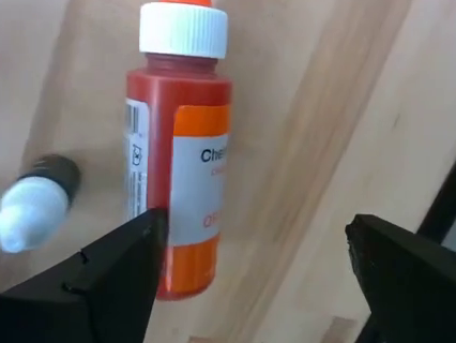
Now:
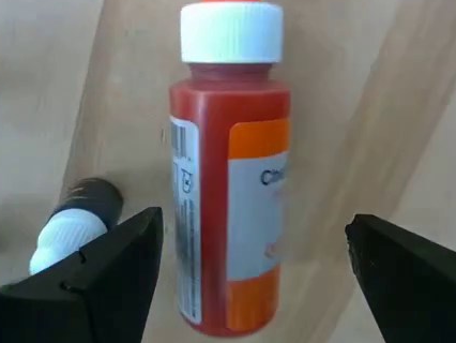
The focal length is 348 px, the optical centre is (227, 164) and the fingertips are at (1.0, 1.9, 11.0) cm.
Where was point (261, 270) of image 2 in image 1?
[202, 238]
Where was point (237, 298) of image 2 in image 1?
[178, 262]
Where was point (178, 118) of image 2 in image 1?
[132, 99]
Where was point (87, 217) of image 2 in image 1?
[48, 183]
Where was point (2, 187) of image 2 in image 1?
out of view
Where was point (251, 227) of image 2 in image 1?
[191, 198]
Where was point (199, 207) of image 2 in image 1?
[146, 179]
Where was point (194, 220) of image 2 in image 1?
[141, 190]
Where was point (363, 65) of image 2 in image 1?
[297, 66]
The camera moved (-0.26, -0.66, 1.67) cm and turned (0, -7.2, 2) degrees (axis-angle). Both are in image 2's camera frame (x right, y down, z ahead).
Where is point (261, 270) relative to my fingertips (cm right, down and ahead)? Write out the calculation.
Same point in image 1: (202, 238)
Lens distortion: small
Corrected for the turn = (202, 238) rotated by (0, 7.2, -2) degrees = (248, 238)
Disparity in y = 238 − 270 = -32 px
Pixels from centre = 238 − 164 = 74 px
Depth = (focal length × move down − pixels from centre × move ahead) / disparity = (348 × (-0.66) − 74 × 1.67) / (-32) = (-229.68 − 123.58) / (-32) = -353.26 / (-32) = 11.0 cm
Right of the camera = (x − centre x) × depth / focal length = (261 − 227) × 11.0 / 348 = 1.1 cm
Down from the camera = (y − centre y) × depth / focal length = (270 − 164) × 11.0 / 348 = 3.4 cm
Offset = (right, down, depth) − fingertips = (1.1, 3.4, 11.0) − (1.0, 1.9, 11.0) = (0.1, 1.5, 0.0) cm
Between the fingers? maybe
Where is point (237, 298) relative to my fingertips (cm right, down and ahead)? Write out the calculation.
Same point in image 1: (178, 262)
Lens distortion: small
Corrected for the turn = (178, 262) rotated by (0, 7.2, -2) degrees = (225, 262)
Disparity in y = 262 − 298 = -36 px
Pixels from centre = 262 − 164 = 98 px
Depth = (focal length × move down − pixels from centre × move ahead) / disparity = (348 × (-0.66) − 98 × 1.67) / (-36) = (-229.68 − 163.66) / (-36) = -393.34 / (-36) = 10.9 cm
Right of the camera = (x − centre x) × depth / focal length = (237 − 227) × 10.9 / 348 = 0.3 cm
Down from the camera = (y − centre y) × depth / focal length = (298 − 164) × 10.9 / 348 = 4.2 cm
Offset = (right, down, depth) − fingertips = (0.3, 4.2, 10.9) − (1.0, 1.9, 11.0) = (-0.7, 2.3, -0.1) cm
Between the fingers? no
